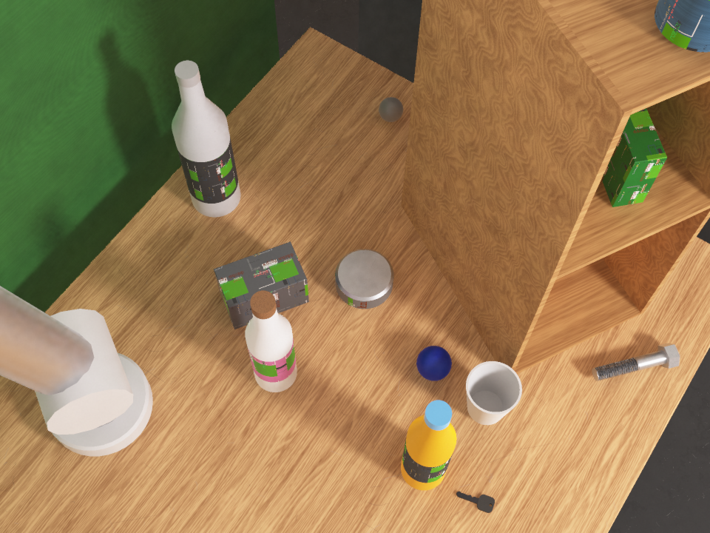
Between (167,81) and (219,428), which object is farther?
(167,81)

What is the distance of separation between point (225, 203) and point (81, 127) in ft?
0.761

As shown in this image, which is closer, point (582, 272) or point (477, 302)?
point (477, 302)

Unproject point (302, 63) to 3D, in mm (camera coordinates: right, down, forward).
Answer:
(-89, -342, 1551)

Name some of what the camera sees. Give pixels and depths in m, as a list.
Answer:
- bolt (640, 363): 1.281 m
- box (262, 275): 1.281 m

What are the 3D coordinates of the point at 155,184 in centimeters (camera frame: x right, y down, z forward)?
(-34.6, -14.2, 159.6)

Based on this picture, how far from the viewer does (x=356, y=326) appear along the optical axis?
4.360 ft

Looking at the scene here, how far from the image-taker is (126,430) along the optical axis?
121.9cm

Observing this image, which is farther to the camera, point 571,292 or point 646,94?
point 571,292

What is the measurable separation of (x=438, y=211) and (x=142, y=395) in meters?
0.474

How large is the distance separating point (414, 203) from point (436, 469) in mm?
410

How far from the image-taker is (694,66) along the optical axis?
77.2 centimetres

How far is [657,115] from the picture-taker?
3.608ft

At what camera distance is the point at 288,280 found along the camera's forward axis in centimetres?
127.8

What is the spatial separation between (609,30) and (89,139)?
0.834 meters

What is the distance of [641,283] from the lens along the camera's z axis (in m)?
1.298

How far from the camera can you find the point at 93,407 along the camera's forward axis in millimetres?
1118

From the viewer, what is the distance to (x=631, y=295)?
1338 millimetres
